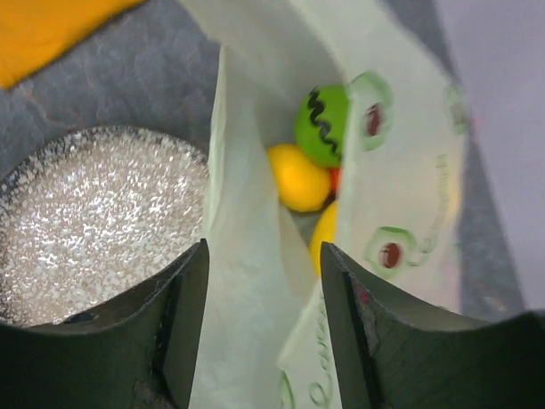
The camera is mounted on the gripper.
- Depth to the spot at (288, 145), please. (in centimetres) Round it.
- ~40 centimetres
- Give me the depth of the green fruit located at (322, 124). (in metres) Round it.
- ~0.34 metres
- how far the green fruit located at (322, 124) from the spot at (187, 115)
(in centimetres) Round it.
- ~17 centimetres
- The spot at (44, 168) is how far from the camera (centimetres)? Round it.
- ~36 centimetres
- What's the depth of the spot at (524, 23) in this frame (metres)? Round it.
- ~0.44 metres
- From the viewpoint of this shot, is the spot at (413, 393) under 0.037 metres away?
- no
